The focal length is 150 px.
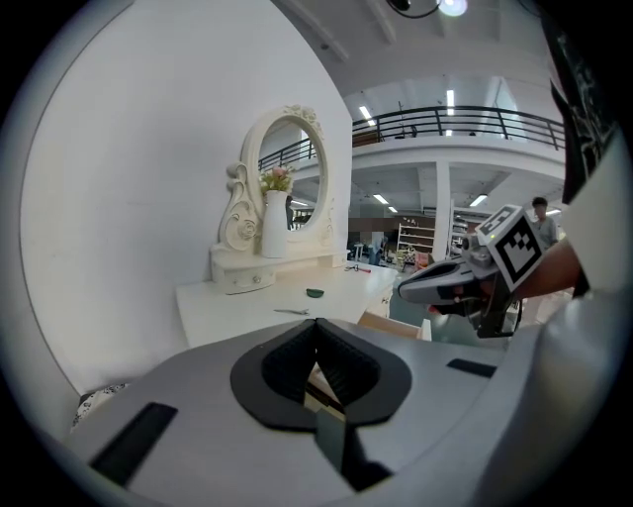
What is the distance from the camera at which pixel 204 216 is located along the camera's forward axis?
0.416m

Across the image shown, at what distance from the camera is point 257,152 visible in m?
0.473

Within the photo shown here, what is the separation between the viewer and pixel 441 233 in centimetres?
206.9

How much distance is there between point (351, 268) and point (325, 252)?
177mm

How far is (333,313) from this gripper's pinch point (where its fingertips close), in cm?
27.1

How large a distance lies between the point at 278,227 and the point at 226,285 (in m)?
0.256

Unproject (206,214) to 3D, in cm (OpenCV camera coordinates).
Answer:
(-36.3, -11.8, 42.0)

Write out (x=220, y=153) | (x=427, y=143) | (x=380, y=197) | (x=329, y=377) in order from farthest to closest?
(x=380, y=197) → (x=427, y=143) → (x=220, y=153) → (x=329, y=377)

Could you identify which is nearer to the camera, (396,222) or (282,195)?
(282,195)

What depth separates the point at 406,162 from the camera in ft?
7.545

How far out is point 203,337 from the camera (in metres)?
0.210

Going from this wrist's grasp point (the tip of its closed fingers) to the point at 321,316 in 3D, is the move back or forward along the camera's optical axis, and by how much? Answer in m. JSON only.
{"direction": "forward", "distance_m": 0.229}

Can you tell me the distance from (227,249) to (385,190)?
501.5 centimetres

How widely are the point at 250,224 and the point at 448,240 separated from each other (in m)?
2.923

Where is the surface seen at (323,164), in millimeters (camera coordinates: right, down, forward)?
(45, -510, 820)

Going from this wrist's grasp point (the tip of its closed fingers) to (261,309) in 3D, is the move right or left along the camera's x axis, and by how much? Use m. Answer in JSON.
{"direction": "left", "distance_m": 0.143}

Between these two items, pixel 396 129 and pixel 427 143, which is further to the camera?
pixel 396 129

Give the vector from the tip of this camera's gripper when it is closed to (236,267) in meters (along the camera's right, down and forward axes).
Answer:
(-0.227, -0.004, 0.271)

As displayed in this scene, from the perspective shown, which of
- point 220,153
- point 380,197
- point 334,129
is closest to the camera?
point 220,153

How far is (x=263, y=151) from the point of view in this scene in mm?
525

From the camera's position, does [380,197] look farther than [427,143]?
Yes

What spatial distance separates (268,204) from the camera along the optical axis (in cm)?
50.5

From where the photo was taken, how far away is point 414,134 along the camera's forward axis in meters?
2.625

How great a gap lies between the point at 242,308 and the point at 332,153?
97.3 centimetres

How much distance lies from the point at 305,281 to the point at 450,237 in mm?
2760

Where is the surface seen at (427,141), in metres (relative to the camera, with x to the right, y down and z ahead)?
(1.982, -1.940, 1.923)

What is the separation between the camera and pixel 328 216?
0.905 meters
